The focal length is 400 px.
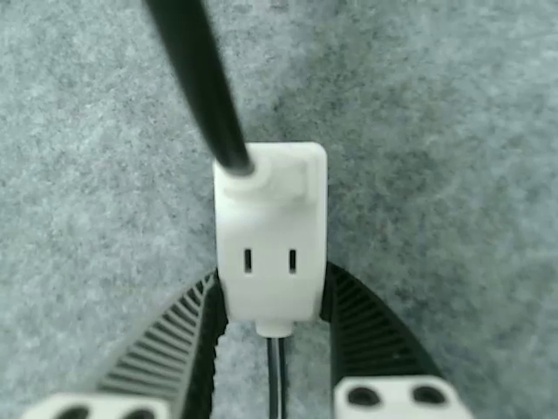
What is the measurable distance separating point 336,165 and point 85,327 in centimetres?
10.6

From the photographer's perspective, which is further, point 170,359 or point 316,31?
point 316,31

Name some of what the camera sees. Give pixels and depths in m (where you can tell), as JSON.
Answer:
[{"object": "thick black cord", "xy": [196, 78]}, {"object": "white outlet socket", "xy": [271, 253], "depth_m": 0.105}]

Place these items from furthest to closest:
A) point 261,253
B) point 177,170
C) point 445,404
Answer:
point 177,170 → point 261,253 → point 445,404

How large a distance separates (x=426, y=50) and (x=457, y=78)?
1.3 cm

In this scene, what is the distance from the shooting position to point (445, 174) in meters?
0.127

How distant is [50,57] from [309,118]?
0.322ft

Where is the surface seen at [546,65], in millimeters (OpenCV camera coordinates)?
(84, -42, 120)

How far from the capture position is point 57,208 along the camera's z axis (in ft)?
0.480

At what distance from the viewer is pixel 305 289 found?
10.7 centimetres

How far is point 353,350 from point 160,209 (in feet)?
0.280

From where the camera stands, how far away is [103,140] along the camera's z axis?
0.143m

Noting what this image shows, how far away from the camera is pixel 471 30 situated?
12.4 cm

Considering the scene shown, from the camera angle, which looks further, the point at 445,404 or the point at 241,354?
the point at 241,354

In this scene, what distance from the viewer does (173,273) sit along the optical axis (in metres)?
0.140

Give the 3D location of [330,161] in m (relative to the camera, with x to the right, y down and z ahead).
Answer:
(0.020, -0.015, 0.132)

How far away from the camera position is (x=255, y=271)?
107mm

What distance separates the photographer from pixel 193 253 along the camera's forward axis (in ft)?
0.456
